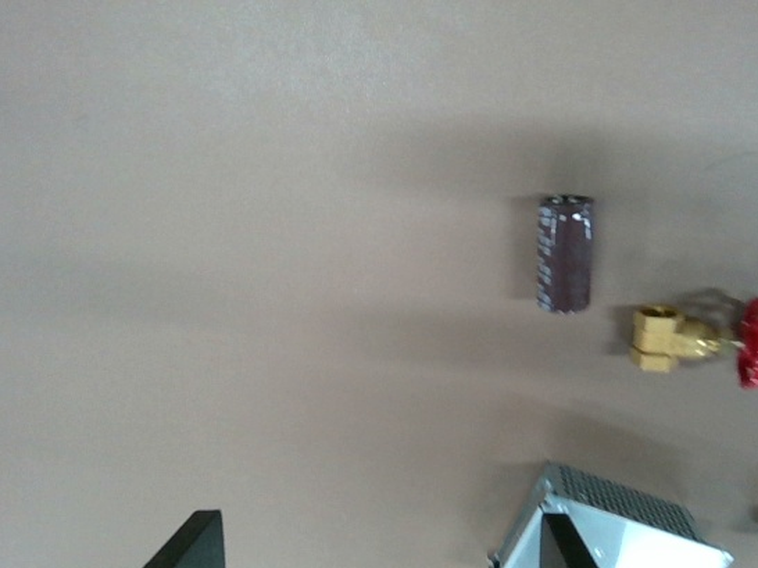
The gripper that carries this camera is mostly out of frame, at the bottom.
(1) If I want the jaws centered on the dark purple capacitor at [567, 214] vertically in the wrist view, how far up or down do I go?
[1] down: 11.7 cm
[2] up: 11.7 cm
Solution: [2] up: 11.7 cm
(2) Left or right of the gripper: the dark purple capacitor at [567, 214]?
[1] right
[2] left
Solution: [1] right
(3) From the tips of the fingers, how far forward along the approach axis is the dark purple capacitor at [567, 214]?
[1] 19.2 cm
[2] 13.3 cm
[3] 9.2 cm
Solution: [2] 13.3 cm
